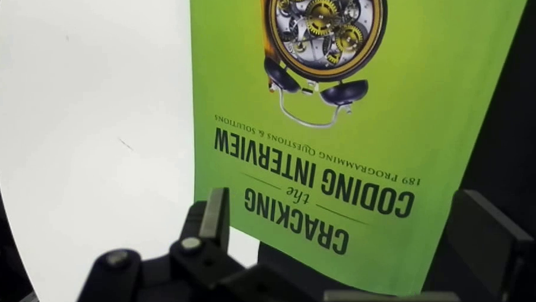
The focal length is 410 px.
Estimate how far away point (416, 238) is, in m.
0.234
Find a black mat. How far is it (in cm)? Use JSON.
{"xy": [531, 88], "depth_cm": 21.7}
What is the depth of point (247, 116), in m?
0.260
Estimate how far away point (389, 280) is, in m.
0.252
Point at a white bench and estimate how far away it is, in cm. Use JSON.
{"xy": [91, 118], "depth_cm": 42.0}
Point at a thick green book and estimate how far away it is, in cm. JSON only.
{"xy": [358, 100], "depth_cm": 21.5}
